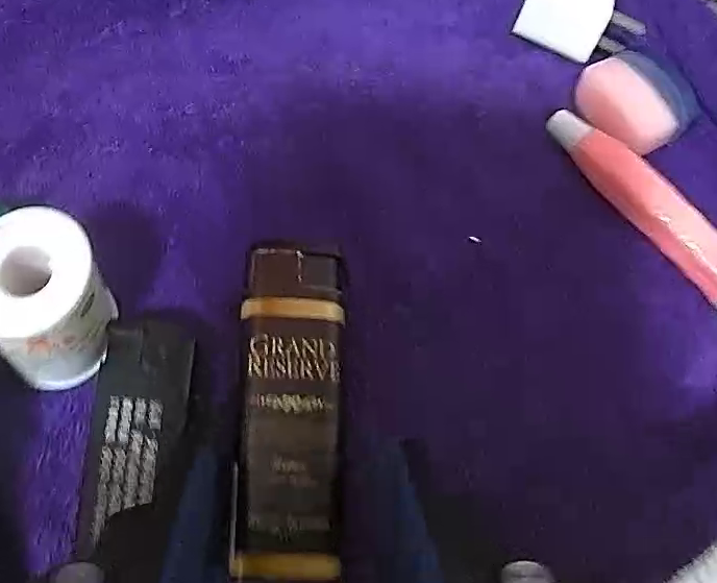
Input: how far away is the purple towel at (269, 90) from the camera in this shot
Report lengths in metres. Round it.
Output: 0.18 m
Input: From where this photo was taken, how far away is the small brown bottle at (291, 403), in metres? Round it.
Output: 0.13 m
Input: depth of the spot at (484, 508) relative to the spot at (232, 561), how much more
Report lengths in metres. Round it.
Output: 0.02 m
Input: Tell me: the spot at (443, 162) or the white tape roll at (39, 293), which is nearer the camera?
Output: The white tape roll at (39, 293)
